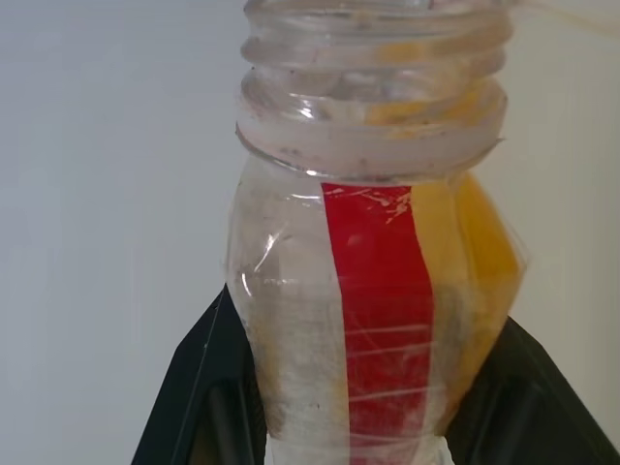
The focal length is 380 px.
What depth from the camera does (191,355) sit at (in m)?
0.065

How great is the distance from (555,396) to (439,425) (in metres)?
0.020

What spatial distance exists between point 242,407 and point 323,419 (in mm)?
14

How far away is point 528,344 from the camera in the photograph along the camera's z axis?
66mm

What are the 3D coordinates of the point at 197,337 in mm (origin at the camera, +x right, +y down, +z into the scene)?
(-20, 17, 65)

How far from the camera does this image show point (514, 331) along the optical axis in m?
0.067

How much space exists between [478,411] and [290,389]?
0.034 meters

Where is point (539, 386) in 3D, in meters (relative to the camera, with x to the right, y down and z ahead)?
(0.037, 0.025, 0.062)

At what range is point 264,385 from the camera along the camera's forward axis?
0.219 feet

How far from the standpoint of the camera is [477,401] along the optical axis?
67mm

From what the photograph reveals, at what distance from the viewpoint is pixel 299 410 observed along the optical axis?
0.066m

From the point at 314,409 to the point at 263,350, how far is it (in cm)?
1.4

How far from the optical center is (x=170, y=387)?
0.062 metres

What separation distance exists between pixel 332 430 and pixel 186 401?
0.025 m

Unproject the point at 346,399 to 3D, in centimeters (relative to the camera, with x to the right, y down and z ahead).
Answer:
(0.6, 2.7, 6.3)

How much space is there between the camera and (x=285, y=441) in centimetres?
7.1

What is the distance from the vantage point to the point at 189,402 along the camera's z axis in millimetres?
61
